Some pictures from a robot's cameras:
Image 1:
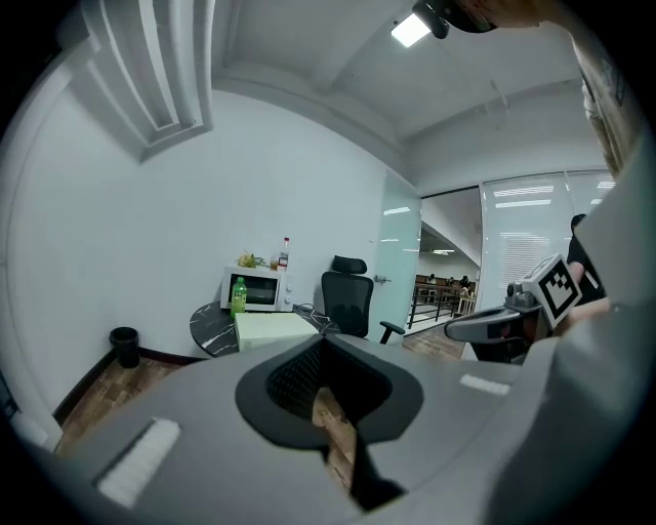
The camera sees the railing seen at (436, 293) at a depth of 11.7 ft.
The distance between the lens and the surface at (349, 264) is 4.8 ft.
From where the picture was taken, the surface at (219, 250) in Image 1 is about 3.4 ft away.
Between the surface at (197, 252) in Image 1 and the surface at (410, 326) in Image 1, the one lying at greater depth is the surface at (410, 326) in Image 1.
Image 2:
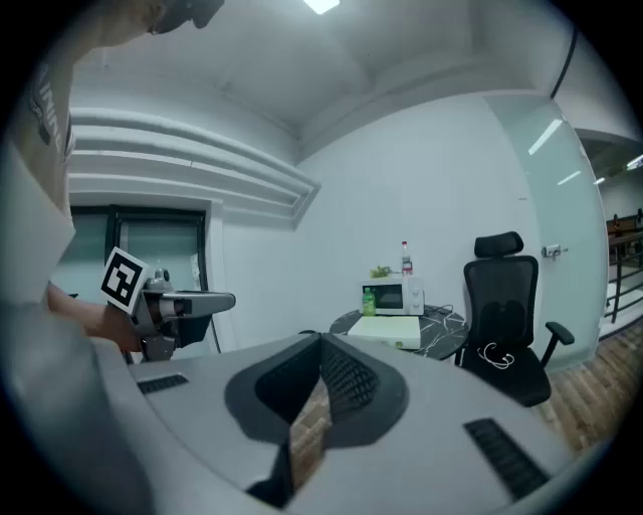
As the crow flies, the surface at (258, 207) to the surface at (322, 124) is 5.1 ft.
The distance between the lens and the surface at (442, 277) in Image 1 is 14.5 ft.
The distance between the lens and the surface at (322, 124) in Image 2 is 5.9 ft.
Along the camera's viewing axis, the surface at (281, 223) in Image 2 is 6.1 ft out.
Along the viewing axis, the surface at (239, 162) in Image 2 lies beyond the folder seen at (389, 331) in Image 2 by 1.6 ft.
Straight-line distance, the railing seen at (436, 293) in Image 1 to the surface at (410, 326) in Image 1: 5.6 ft.
